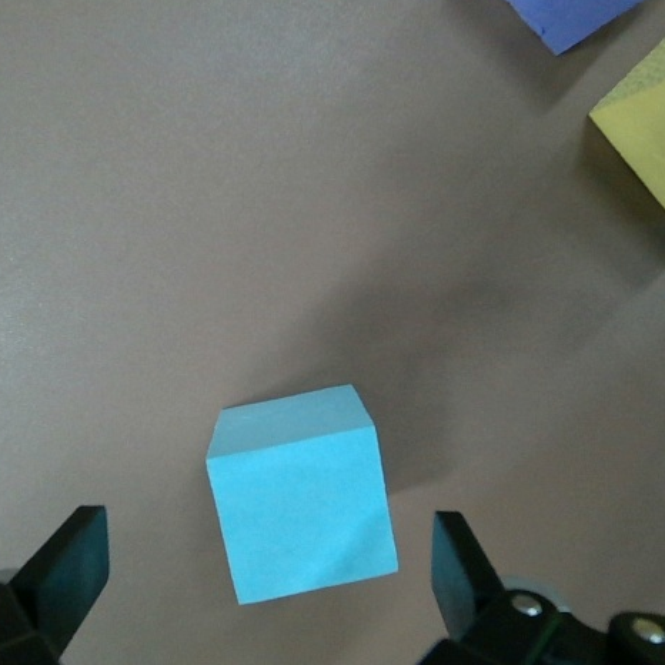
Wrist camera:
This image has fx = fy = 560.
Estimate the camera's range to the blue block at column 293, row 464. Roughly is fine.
0.20 m

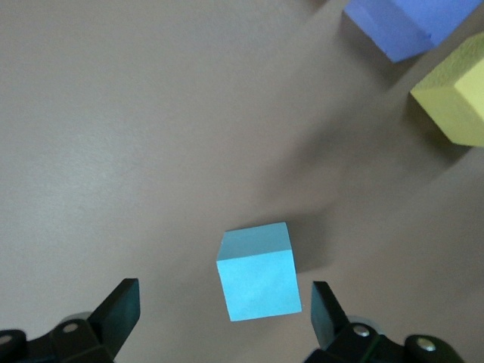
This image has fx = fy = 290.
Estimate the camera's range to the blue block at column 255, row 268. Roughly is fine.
0.23 m

